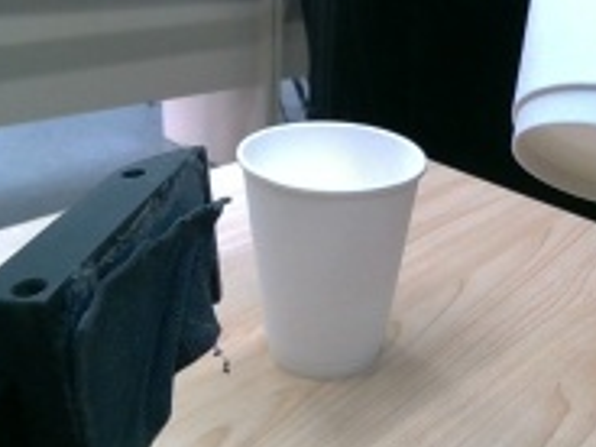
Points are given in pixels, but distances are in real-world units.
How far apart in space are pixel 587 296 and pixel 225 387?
229 millimetres

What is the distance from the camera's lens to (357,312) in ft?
1.12

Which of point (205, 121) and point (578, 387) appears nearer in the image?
point (578, 387)

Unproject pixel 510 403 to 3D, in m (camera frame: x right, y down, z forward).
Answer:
(0.105, 0.089, 0.340)

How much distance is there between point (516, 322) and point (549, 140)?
23.5cm

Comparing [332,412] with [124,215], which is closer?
[124,215]

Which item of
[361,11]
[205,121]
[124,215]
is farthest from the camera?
[205,121]

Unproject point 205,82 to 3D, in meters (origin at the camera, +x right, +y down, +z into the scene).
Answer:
(-0.239, -0.383, 1.964)

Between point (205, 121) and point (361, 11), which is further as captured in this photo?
point (205, 121)

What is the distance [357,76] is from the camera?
1643 mm

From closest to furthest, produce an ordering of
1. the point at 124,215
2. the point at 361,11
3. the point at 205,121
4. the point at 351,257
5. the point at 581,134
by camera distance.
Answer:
the point at 124,215
the point at 581,134
the point at 351,257
the point at 361,11
the point at 205,121

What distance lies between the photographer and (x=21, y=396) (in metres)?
0.08

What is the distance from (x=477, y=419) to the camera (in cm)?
33.1

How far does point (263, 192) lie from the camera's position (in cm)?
31.9

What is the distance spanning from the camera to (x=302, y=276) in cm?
33.0

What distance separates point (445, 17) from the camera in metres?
1.46

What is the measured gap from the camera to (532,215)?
53.1 centimetres

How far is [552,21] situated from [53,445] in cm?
16.5

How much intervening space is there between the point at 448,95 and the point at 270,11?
2.220 ft

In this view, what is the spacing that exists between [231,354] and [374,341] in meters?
0.07

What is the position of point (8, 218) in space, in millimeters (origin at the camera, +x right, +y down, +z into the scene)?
(-742, -19, 2030)

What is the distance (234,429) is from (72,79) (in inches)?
60.50

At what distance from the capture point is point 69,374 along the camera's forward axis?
75 mm
